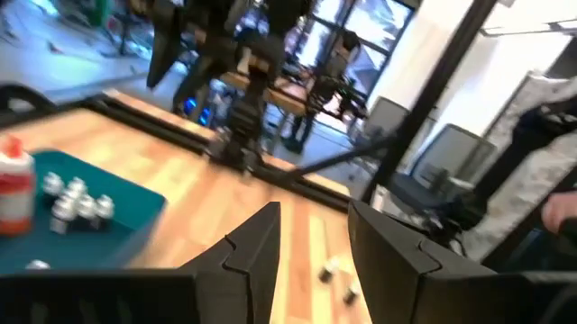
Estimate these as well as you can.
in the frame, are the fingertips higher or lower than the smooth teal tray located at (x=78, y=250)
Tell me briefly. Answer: In the frame, the fingertips appear higher than the smooth teal tray located at (x=78, y=250).
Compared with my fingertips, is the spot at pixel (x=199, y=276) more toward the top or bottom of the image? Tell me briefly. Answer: The spot at pixel (x=199, y=276) is nearer the bottom of the image than the fingertips.
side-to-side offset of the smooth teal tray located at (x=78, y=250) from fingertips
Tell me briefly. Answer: Maybe 10.7 in to the left.
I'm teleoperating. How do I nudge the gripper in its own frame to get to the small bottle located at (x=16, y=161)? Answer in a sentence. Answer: It's 12.0 in to the left, 1.9 in down and 7.7 in forward.
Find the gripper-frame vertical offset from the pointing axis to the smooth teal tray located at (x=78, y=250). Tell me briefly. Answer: Should be 6.6 in down.
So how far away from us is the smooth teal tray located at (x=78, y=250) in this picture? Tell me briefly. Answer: 14.1 in.
